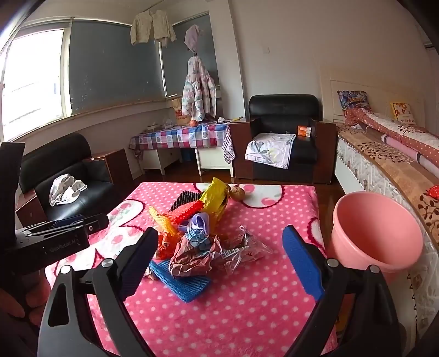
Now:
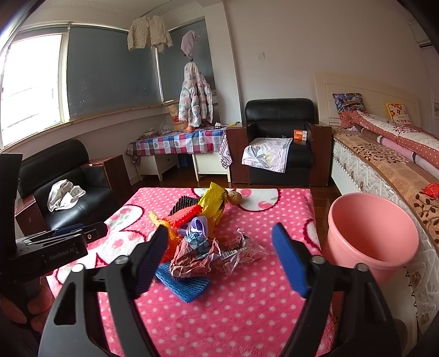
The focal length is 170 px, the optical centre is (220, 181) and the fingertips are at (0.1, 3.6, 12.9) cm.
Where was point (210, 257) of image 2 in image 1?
[211, 256]
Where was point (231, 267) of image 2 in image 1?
[232, 266]
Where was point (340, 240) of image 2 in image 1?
[344, 240]
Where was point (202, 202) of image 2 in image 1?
[203, 198]
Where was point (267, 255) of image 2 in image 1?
[269, 254]
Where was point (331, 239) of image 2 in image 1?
[335, 238]
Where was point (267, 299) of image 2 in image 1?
[269, 300]
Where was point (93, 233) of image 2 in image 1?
[95, 225]
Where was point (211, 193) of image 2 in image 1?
[213, 188]
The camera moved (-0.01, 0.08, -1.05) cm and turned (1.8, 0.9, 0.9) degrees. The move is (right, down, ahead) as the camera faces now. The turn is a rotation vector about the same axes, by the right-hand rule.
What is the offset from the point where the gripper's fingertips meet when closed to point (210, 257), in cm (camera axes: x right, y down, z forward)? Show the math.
Same point in image 1: (211, 256)
Lens distortion: small
Corrected for the turn = (211, 256) rotated by (-1.8, -0.9, -0.9) degrees = (209, 263)
Disparity in y = 263 − 257 = 6 px, too small to triangulate
Depth ≈ 22.7 cm
Right of the camera ≈ -1.4 cm
Down from the camera ≈ 11.0 cm
From the fingertips = (right, down, depth) − fingertips = (-1.4, 11.0, 22.7) − (0.1, 3.6, 12.9) = (-1.5, 7.4, 9.8) cm
Between the fingers? no
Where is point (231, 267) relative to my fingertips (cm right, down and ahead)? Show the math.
Same point in image 1: (232, 266)
Lens distortion: small
Corrected for the turn = (232, 266) rotated by (-1.8, -0.9, -0.9) degrees = (231, 273)
Disparity in y = 273 − 267 = 6 px, too small to triangulate
Depth ≈ 22.3 cm
Right of the camera ≈ 1.6 cm
Down from the camera ≈ 12.6 cm
From the fingertips = (right, down, depth) − fingertips = (1.6, 12.6, 22.3) − (0.1, 3.6, 12.9) = (1.5, 9.0, 9.4) cm
Between the fingers? no
